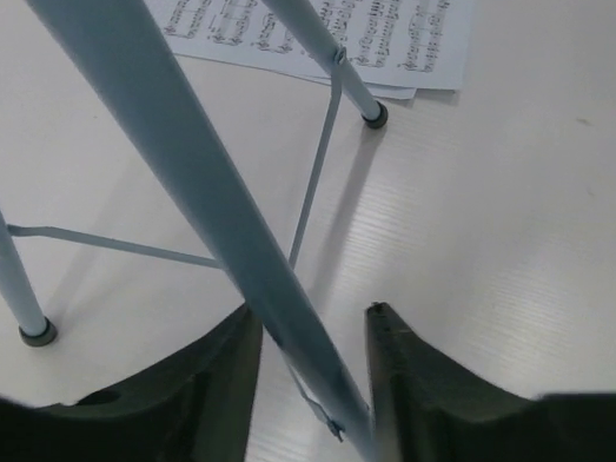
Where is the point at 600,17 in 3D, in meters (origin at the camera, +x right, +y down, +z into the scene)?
(0.253, -0.185, 0.391)

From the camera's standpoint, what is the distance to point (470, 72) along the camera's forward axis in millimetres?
380

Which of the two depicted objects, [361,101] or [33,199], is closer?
[361,101]

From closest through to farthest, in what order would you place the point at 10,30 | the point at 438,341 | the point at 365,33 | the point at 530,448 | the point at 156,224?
the point at 530,448, the point at 438,341, the point at 156,224, the point at 365,33, the point at 10,30

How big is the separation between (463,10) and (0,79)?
1.335ft

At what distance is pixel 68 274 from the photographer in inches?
13.49

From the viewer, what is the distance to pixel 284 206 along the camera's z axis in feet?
1.142

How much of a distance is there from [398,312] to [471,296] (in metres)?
0.052

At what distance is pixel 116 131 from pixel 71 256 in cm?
10.9

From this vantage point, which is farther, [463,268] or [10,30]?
[10,30]

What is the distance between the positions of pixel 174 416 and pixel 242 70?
37.4 cm

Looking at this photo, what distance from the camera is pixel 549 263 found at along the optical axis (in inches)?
12.31

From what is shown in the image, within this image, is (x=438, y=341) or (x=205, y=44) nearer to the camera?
(x=438, y=341)

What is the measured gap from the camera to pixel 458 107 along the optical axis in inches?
14.48

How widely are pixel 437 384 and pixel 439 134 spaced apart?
31.0cm

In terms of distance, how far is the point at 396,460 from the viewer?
0.079m

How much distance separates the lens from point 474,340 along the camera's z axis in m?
0.298

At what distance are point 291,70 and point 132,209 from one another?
17.2 centimetres

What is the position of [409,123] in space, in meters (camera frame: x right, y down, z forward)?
(0.081, -0.085, 0.366)

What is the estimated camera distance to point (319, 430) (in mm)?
285

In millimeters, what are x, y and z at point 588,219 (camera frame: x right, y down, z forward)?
(204, -8, 322)

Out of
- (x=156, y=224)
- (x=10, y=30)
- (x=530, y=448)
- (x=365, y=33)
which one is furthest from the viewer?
(x=10, y=30)

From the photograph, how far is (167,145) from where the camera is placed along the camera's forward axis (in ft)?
0.284
